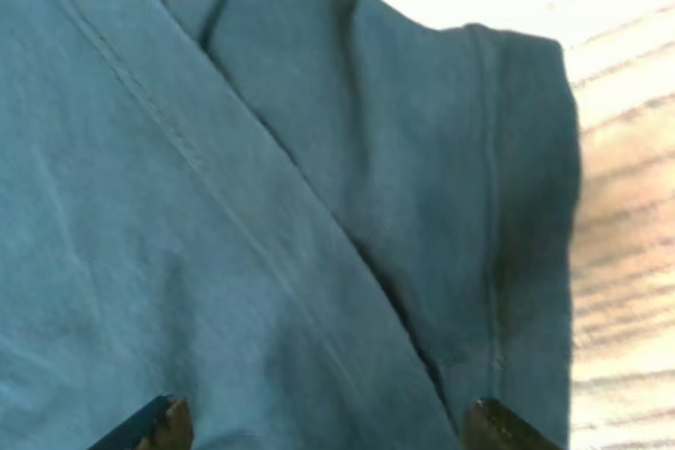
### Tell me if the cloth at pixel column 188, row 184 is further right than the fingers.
No.

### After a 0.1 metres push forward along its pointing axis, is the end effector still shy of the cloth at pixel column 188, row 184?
No.

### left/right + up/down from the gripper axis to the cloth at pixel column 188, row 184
0.039 metres to the left, 0.020 metres up.

